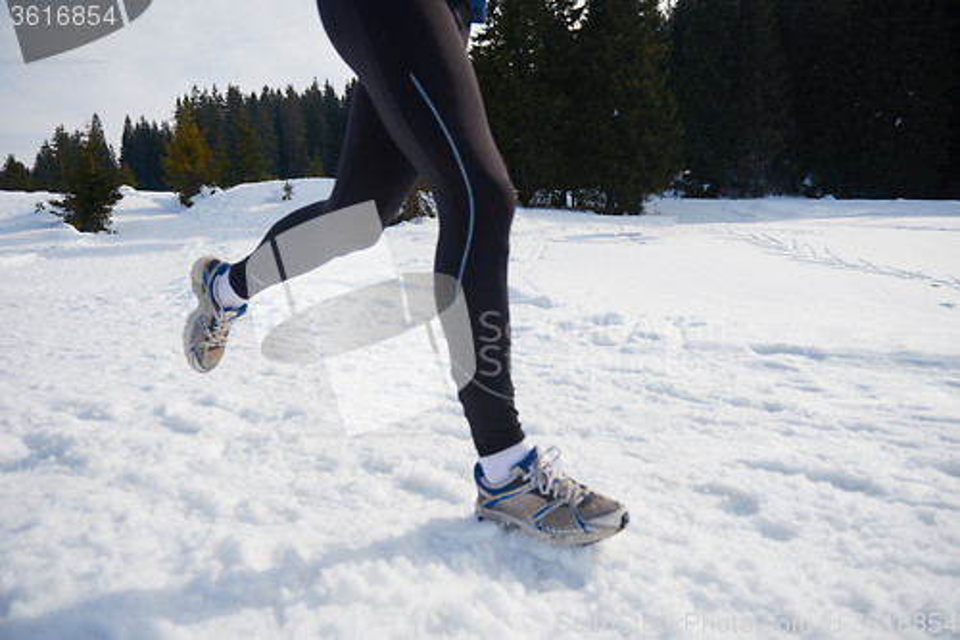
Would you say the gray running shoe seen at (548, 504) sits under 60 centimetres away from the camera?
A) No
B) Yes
A
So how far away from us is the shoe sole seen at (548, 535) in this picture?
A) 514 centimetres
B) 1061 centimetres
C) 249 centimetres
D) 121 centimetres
D
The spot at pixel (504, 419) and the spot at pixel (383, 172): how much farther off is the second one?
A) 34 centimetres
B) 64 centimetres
A
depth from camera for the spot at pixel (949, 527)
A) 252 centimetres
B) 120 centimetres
B
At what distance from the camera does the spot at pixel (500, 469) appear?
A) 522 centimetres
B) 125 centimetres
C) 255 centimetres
B
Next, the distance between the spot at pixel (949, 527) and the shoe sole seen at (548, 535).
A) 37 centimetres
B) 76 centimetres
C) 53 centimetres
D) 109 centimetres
B
